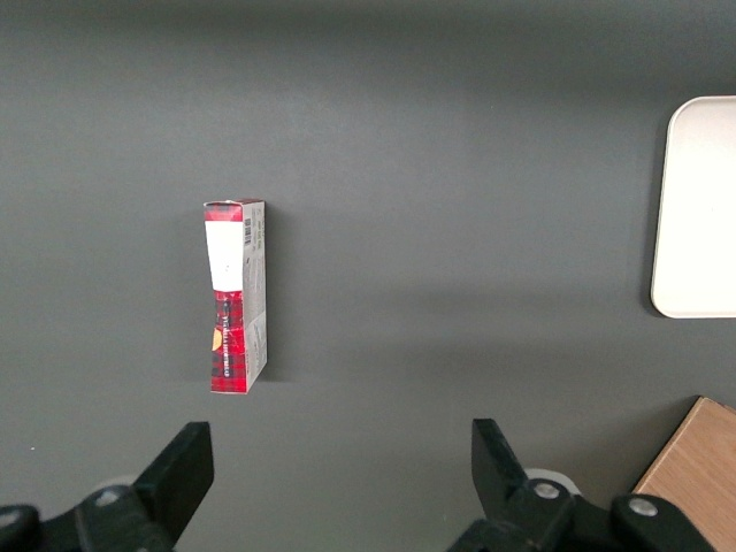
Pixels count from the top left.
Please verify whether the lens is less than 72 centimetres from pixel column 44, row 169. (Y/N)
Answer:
Y
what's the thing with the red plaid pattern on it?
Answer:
a cardboard carton
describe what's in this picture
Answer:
Two black gripper fingers over a grey surface with a red plaid and white carton, a pale rounded-corner object at the right edge and a wooden piece at the lower right.
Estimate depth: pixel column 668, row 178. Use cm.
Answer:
52.1 centimetres
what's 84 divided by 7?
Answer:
12
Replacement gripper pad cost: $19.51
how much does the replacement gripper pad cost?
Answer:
$19.51
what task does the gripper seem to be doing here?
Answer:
It looks like the open gripper is getting ready to pick up the carton on the grey surface.
